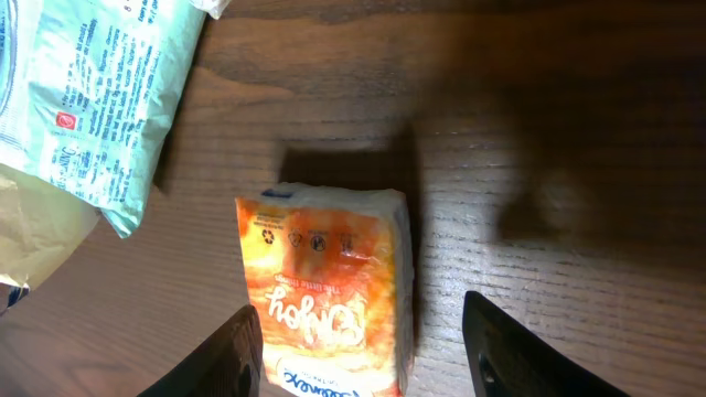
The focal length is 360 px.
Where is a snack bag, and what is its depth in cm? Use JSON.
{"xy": [324, 235], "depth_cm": 9.7}
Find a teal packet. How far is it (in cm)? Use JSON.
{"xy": [96, 54], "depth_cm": 11.1}
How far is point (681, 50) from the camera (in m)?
0.075
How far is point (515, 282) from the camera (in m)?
0.109
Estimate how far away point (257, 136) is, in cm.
12.9
